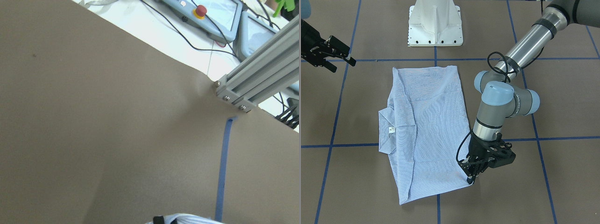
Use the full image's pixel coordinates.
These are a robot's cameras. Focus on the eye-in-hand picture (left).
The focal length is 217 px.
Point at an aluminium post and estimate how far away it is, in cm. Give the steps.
Position in the image: (261, 74)
Opposite edges: (254, 51), (285, 89)
Apparent span = sqrt((285 - 254)^2 + (89 - 51)^2) = 49 px
Actual span: about 6.7 cm
Distance from the camera = focal length * actual span / apparent span = 217 * 6.7 / 49 = 29.7 cm
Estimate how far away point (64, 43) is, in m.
0.279
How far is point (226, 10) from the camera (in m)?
0.667
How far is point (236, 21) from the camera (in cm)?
65.9
